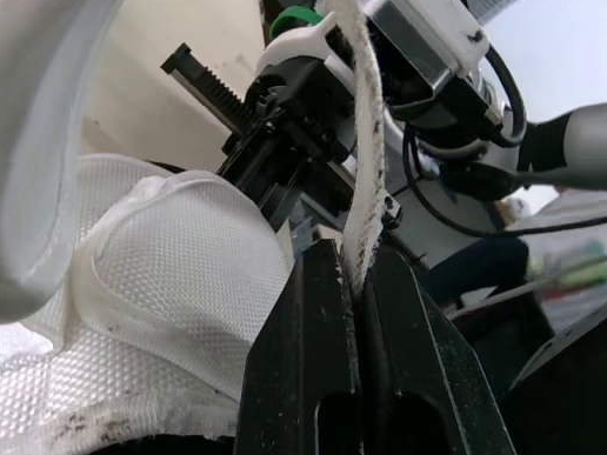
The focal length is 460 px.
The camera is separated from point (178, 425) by 74 millimetres.
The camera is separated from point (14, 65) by 63 millimetres.
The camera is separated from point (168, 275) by 96 millimetres.
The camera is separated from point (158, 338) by 83 millimetres.
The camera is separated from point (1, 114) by 65 millimetres.
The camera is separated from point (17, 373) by 79 millimetres.
